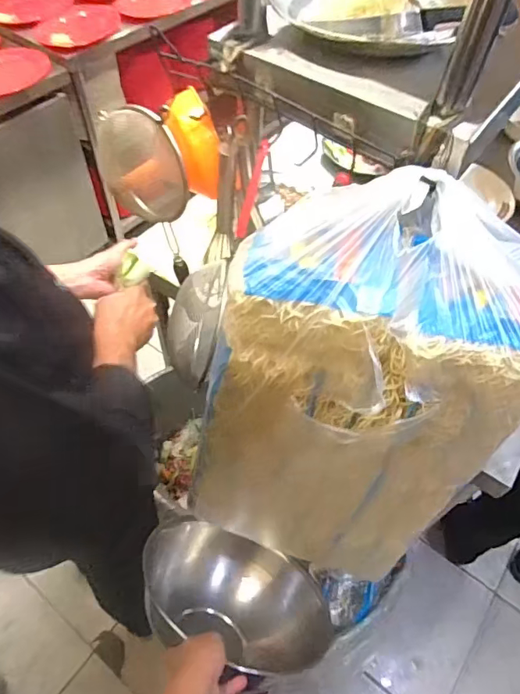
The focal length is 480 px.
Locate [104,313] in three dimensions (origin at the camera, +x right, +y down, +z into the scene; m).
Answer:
(-0.208, -0.045, 0.644)

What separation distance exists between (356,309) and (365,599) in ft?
2.696

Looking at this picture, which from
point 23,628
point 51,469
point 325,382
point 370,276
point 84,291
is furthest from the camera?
point 23,628

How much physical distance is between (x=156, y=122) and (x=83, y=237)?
4.587 ft

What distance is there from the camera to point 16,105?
4.714 feet

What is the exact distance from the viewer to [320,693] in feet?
4.060

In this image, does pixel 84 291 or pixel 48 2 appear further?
pixel 48 2

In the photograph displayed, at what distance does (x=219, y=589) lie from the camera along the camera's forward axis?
84.2 cm

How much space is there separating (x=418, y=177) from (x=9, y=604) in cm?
135.5

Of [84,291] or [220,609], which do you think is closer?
[84,291]

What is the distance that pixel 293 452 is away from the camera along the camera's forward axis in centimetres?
62.3

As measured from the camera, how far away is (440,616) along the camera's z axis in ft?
4.542

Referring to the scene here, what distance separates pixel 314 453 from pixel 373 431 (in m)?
0.099

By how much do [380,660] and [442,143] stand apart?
4.586 ft

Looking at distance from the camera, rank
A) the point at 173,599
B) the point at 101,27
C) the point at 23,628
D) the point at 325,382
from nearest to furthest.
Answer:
1. the point at 325,382
2. the point at 173,599
3. the point at 23,628
4. the point at 101,27

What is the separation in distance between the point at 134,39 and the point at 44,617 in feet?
5.920

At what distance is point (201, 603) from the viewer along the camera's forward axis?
0.830 meters

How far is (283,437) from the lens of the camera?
1.953 ft

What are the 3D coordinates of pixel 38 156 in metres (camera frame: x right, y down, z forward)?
(-0.742, -0.638, 1.613)

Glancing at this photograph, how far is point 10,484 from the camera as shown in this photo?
95.8 centimetres

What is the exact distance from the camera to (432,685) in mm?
1340

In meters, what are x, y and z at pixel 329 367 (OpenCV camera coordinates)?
(0.070, 0.021, 0.491)

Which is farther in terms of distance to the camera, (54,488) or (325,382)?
(54,488)
